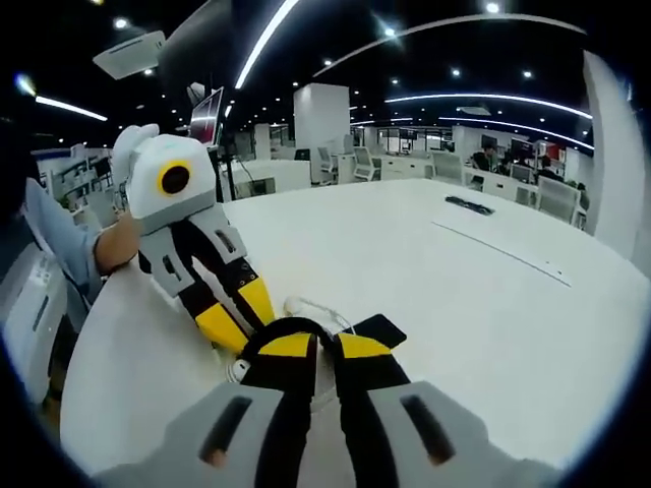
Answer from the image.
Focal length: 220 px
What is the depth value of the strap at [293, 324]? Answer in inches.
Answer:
It's 5.4 inches away.
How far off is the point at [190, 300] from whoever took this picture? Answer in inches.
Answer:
5.0 inches or so.
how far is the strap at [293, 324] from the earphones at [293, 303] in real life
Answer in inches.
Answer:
roughly 2.6 inches
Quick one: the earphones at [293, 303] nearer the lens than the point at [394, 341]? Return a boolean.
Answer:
False
